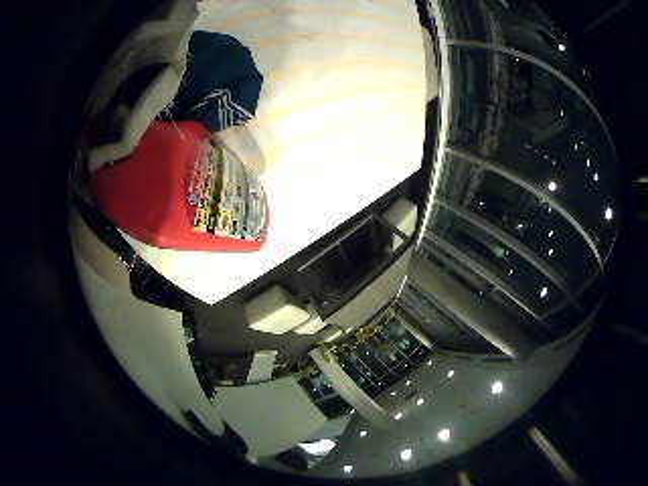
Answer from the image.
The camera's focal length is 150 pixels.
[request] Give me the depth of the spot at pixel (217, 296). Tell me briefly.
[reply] I'd estimate 306 mm.
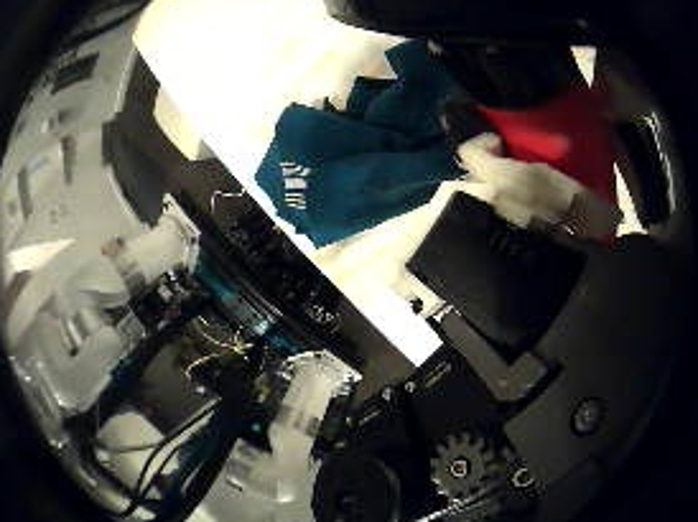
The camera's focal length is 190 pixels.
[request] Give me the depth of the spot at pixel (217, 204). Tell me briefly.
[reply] I'd estimate 1186 mm.
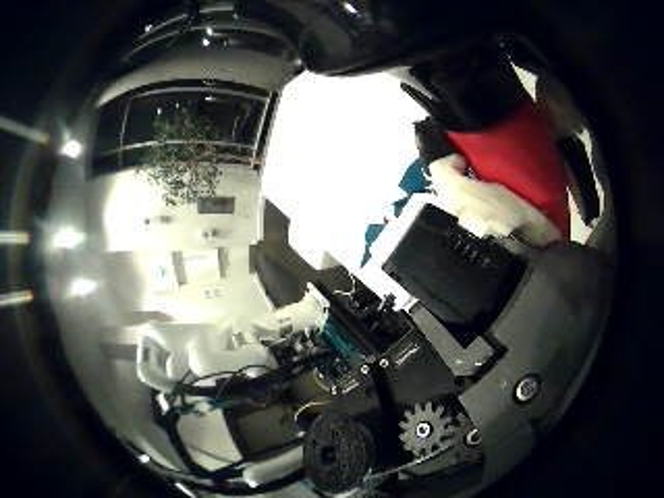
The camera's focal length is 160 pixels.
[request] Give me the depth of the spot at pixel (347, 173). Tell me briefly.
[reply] I'd estimate 479 mm.
